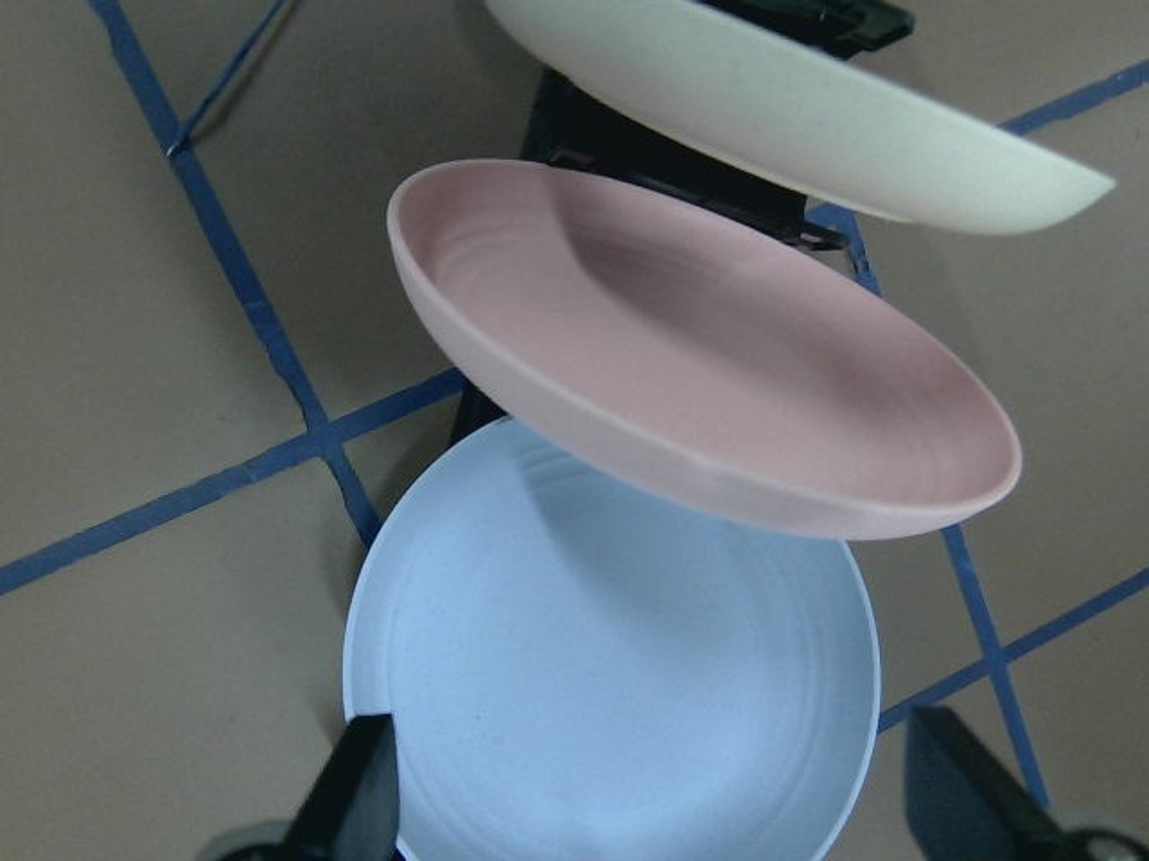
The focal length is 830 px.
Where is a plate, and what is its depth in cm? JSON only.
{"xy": [620, 673], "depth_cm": 34.4}
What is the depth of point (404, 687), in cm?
32.4
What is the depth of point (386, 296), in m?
0.327
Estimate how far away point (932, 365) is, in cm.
28.4
